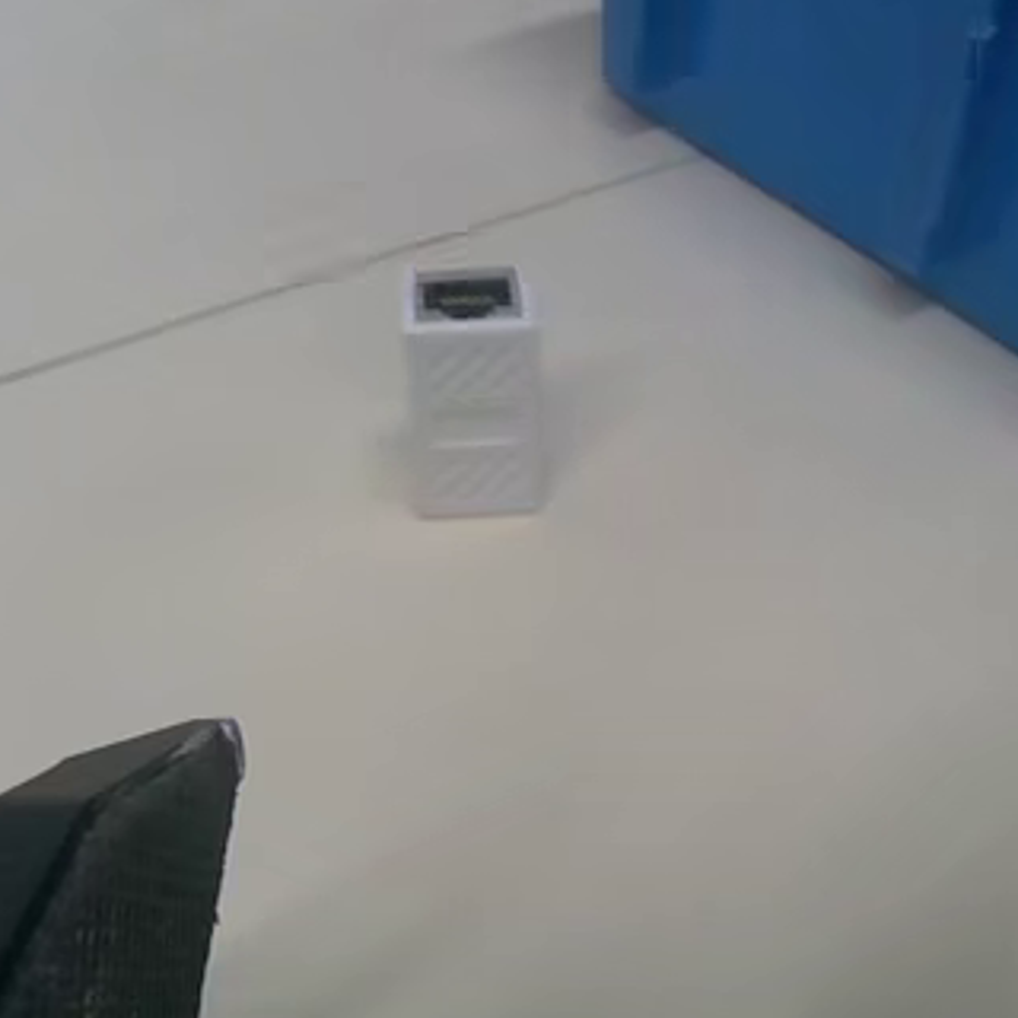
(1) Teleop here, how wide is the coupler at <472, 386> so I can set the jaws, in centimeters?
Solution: I'd put it at 1.9 cm.
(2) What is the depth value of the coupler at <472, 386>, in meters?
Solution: It's 0.175 m away.
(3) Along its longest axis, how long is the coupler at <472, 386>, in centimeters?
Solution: Roughly 3.7 cm.
